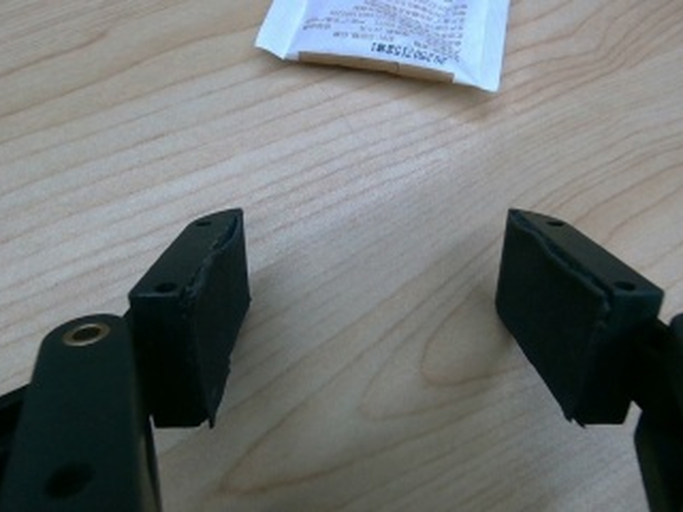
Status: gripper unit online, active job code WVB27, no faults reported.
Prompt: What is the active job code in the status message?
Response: The active job code is WVB27.

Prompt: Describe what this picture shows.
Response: A robot gripper's two black fingers are over a light wood-grain surface, with a small white printed packet lying near the top edge.

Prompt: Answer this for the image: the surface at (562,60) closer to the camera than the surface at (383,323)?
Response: No

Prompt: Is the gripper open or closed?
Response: It is open.

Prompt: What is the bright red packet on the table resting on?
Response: The packet is actually white, not red, and it rests on a light wood-grain surface.

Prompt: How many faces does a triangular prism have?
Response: Five faces.

